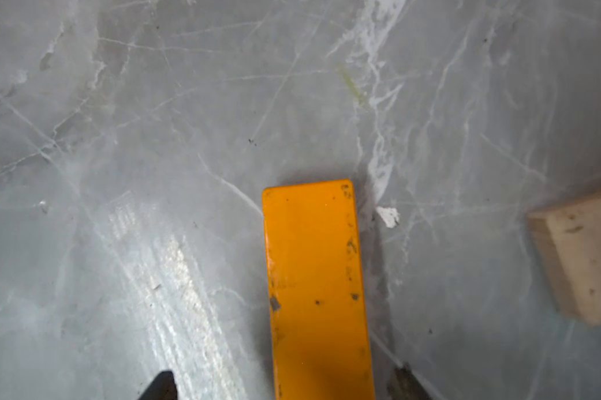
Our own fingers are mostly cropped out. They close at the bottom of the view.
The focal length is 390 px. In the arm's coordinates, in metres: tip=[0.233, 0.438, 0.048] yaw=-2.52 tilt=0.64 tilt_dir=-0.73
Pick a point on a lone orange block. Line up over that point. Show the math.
Lone orange block: pixel (316, 313)
Going straight down, the gripper lands at: (297, 370)
Gap right in the image ≈ 0.005 m
Gap up in the image ≈ 0.015 m
Image right, in the arm's axes = (cos(yaw), sin(yaw)) = (cos(-2.52), sin(-2.52)) = (-0.813, -0.582)
Image up, in the arm's axes = (-sin(yaw), cos(yaw)) = (0.582, -0.813)
Move = gap right · image right + gap up · image up = 0.005 · (-0.813, -0.582) + 0.015 · (0.582, -0.813) = (0.005, -0.015) m
New position = tip + move = (0.233, 0.438) + (0.005, -0.015) = (0.238, 0.423) m
Length of the move = √(0.005² + (-0.015)²) = 0.016 m
Lined up to begin with (within 0.02 m)? 0.016 < 0.02, so yes
